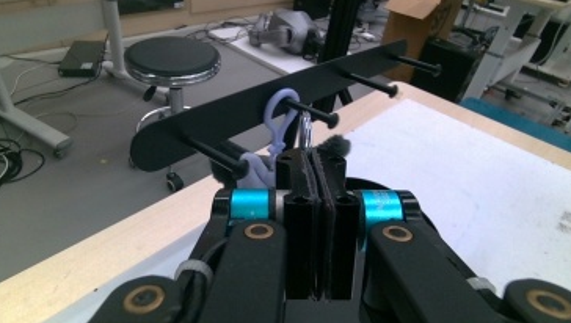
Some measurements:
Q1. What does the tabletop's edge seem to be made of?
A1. light wood

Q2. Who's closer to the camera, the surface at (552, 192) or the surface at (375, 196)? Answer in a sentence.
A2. Comparing the surface at (552, 192) with the surface at (375, 196), the nearer to the camera is the surface at (375, 196).

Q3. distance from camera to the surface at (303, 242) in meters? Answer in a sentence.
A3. The surface at (303, 242) sits 0.083 meters from the camera.

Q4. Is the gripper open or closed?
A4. closed or nearly closed

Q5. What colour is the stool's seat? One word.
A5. black

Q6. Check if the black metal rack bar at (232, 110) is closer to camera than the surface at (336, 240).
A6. No

